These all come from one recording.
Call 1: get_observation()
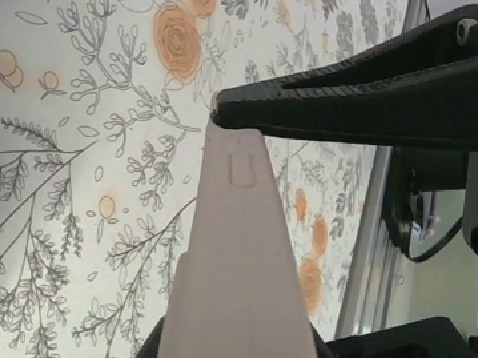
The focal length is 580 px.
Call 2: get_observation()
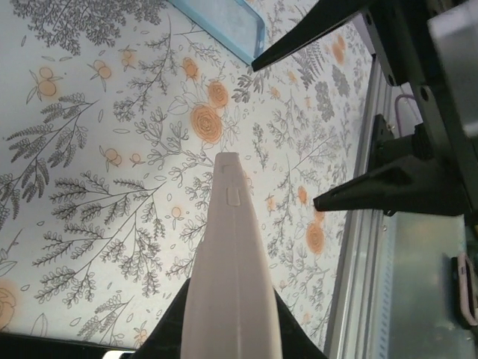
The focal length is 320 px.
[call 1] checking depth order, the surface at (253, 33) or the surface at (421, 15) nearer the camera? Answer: the surface at (253, 33)
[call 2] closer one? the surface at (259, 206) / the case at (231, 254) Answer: the case at (231, 254)
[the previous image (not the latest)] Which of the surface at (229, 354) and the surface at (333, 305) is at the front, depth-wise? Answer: the surface at (229, 354)
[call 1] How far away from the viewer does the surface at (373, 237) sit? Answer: 0.535 m
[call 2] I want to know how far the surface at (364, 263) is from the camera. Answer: 0.487 m
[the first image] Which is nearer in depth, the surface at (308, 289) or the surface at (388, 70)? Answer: the surface at (388, 70)
